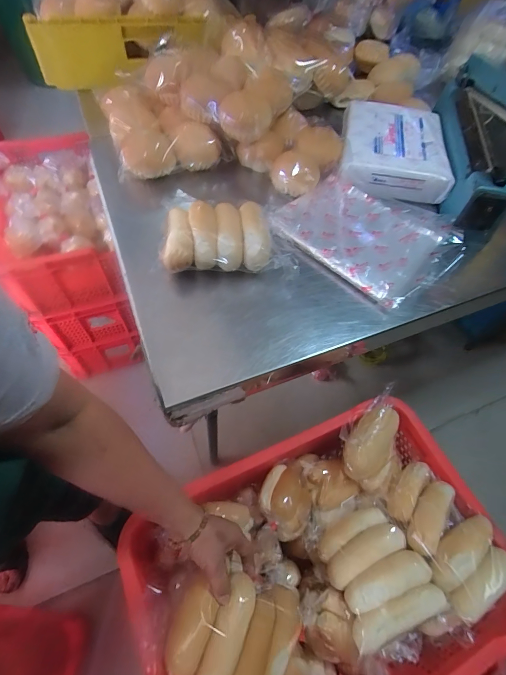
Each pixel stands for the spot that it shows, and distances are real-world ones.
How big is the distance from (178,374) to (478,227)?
0.554m

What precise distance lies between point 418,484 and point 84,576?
2.836 feet

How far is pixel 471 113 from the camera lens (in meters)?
0.798

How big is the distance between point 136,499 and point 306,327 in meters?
0.297

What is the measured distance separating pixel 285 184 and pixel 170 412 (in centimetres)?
44.2

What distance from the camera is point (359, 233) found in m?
0.564

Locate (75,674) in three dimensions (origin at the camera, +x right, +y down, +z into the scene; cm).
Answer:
(-40.6, 77.1, 78.1)

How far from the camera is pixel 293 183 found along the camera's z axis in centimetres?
59.6

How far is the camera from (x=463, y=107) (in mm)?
780

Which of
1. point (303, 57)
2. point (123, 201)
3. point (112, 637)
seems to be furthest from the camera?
point (112, 637)

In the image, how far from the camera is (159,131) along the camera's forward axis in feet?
2.001

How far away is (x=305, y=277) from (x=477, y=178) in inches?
13.43

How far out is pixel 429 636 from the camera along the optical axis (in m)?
0.513

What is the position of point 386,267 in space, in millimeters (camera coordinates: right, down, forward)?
(204, -107, 520)

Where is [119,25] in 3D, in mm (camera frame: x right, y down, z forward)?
(-286, -669, 730)

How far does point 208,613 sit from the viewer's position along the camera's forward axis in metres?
0.411

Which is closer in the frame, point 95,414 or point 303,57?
point 95,414

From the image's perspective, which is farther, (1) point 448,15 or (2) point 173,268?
(1) point 448,15

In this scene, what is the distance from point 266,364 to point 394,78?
86.7 cm

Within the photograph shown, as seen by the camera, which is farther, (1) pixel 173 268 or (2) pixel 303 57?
(2) pixel 303 57

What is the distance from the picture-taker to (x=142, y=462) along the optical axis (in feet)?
1.174

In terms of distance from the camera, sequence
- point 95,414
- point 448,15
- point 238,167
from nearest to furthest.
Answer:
point 95,414 → point 238,167 → point 448,15

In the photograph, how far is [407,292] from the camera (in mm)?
504
